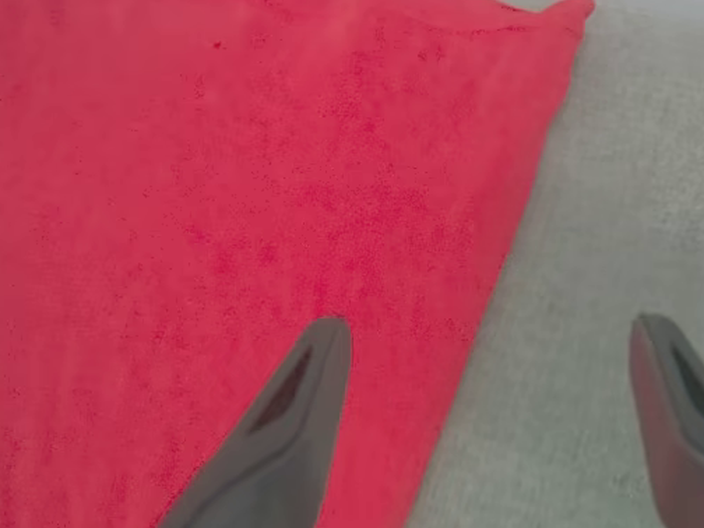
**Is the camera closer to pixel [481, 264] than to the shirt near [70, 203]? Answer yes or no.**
Yes

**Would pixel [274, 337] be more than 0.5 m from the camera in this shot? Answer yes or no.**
No

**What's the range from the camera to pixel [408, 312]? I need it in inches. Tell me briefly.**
Pixel [408, 312] lies at roughly 8.6 in from the camera.

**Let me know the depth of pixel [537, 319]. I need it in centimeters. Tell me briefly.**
From the viewpoint of this photo, pixel [537, 319] is 21.1 cm away.

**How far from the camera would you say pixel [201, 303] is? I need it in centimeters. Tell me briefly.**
The camera is separated from pixel [201, 303] by 23.5 cm.

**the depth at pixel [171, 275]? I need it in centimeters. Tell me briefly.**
Measured from the camera, pixel [171, 275] is 24.0 cm away.

